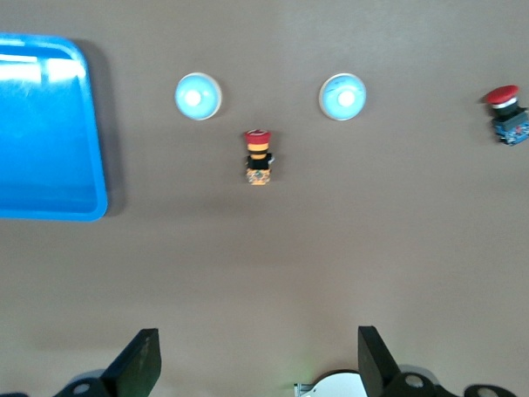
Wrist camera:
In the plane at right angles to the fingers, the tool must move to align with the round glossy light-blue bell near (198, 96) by 96 millimetres to the left and 177 millimetres up.
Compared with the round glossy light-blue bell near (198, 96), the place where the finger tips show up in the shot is lower.
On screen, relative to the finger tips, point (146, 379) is lower.
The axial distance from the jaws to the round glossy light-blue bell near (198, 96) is 306 millimetres.
